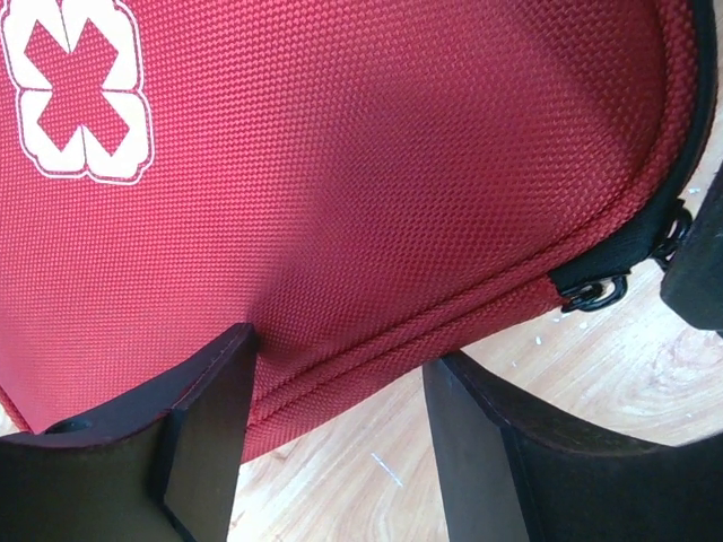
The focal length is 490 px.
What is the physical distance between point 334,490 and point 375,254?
0.197 meters

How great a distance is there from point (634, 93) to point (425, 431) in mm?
181

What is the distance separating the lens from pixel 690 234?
81mm

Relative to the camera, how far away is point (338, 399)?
0.434 feet

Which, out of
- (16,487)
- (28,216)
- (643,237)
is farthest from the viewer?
(28,216)

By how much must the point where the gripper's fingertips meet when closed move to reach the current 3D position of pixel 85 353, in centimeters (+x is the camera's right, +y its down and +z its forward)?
(-8.7, 0.8, 1.1)

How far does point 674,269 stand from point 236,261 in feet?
0.323

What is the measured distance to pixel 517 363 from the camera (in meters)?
0.205

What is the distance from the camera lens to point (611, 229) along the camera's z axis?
3.81 inches

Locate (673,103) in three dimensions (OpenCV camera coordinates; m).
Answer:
(0.055, -0.030, 0.088)

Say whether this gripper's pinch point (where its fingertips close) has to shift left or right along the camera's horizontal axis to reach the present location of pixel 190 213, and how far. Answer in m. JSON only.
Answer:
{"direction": "left", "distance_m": 0.039}

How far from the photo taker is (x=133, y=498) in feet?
0.201

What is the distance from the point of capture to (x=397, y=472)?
0.246 meters

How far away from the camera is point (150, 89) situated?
12.3 cm

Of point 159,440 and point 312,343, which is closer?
point 159,440

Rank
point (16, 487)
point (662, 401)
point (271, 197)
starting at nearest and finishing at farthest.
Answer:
point (16, 487), point (271, 197), point (662, 401)

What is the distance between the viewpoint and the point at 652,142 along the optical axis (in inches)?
3.59

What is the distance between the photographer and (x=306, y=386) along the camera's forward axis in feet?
0.435

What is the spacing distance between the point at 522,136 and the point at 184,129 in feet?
0.267

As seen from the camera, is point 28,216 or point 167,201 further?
point 28,216

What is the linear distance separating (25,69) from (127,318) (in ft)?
0.254

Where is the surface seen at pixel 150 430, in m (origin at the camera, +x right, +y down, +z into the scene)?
(-0.030, 0.023, 0.068)

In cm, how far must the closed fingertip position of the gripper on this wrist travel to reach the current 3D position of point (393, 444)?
11.6

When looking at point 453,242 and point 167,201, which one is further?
point 167,201

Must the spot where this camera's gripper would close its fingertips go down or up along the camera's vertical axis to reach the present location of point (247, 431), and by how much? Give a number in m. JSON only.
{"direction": "down", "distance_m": 0.028}

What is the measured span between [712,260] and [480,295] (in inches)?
1.72

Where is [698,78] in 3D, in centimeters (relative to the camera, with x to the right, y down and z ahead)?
(5.8, -3.3, 8.6)
